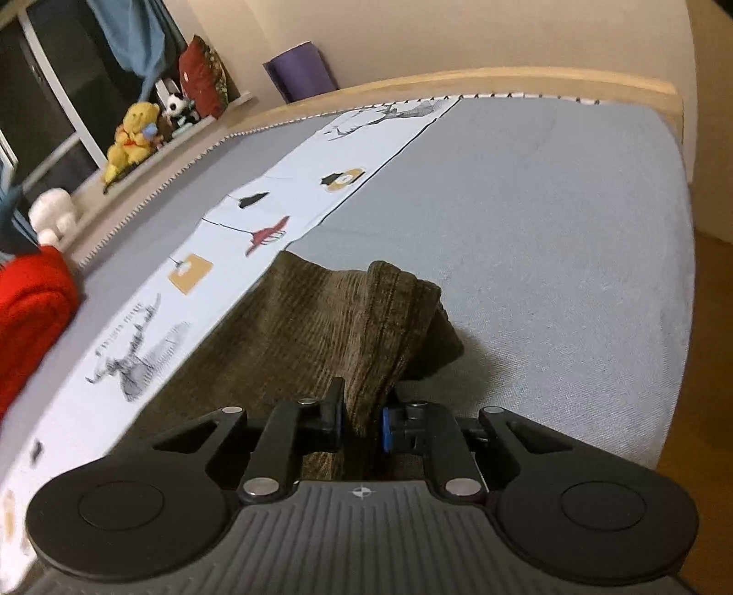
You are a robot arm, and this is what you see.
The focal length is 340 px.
Estimate the camera's range to the surface at (425, 225). [centimeters] Just the number. 30.8
Depth reading at the surface at (403, 122)? [centimeters] Just the number. 51.7
Depth estimate for the surface at (523, 51), please. [centimeters] Just the number. 64.8
I'm trying to figure out if the surface at (360, 242) or the surface at (587, 403) is closer to the camera. Which? surface at (587, 403)
Give me the range from the camera to the surface at (562, 250). [centimeters] Just the number. 22.9
